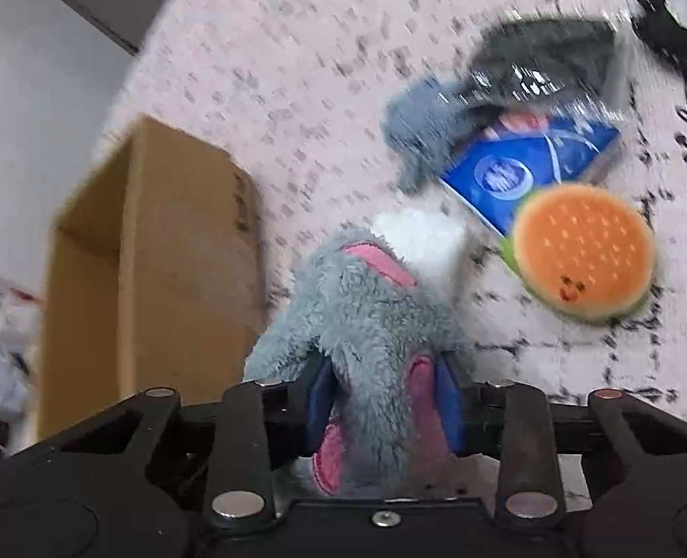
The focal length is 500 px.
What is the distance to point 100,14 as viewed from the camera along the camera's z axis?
4.509 feet

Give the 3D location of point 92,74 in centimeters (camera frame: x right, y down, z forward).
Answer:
(-85.8, -66.3, 142.9)

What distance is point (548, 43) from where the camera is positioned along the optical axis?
0.668 feet

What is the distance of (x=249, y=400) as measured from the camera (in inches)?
3.57

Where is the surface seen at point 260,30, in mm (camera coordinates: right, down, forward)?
(-83, -233, 430)

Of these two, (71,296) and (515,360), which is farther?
(71,296)

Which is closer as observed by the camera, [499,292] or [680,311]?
[680,311]

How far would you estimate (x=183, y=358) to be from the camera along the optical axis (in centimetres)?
23.2

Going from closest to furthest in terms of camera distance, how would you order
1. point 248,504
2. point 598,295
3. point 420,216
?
point 248,504 < point 598,295 < point 420,216

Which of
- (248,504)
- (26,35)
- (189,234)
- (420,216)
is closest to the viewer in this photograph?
(248,504)

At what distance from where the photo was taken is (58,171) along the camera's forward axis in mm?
1343

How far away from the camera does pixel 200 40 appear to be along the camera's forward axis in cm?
50.4

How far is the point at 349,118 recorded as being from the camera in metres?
0.309

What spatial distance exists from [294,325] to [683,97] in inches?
8.08

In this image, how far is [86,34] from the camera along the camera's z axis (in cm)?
139.0

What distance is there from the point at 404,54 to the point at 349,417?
0.249m

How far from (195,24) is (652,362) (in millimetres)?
585

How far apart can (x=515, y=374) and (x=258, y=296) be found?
0.517 feet

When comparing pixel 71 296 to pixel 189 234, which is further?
pixel 71 296

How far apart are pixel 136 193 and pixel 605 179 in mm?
236

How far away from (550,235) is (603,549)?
14.0 cm

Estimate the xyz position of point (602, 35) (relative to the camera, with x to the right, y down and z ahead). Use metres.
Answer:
(0.124, -0.116, 0.197)

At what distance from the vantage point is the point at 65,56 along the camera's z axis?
1337mm
